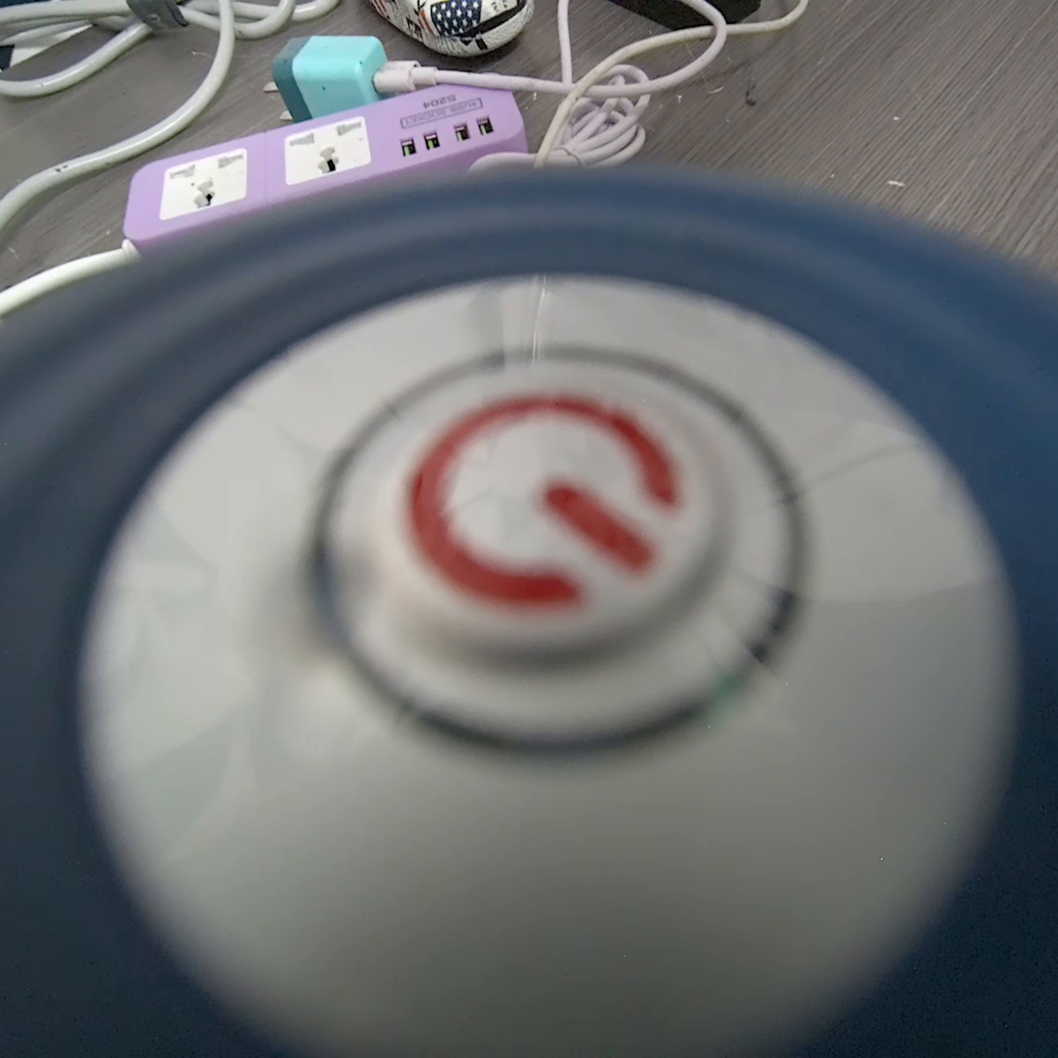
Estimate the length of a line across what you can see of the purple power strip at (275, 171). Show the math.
Real span ≈ 15.2 cm
Endpoints: (127, 208), (518, 111)
Span in pixels = sqrt((518 - 127)^2 + (208 - 111)^2) = 403 px
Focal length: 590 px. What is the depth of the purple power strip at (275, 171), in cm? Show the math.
Depth = focal length * real span / span in pixels = 590 * 15.2 / 403 = 22.3 cm
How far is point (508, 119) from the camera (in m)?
0.230
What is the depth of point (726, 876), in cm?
11.3
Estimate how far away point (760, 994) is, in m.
0.060
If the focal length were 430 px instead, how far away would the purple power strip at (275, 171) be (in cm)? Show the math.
Depth = focal length * real span / span in pixels = 430 * 15.2 / 403 = 16.2 cm
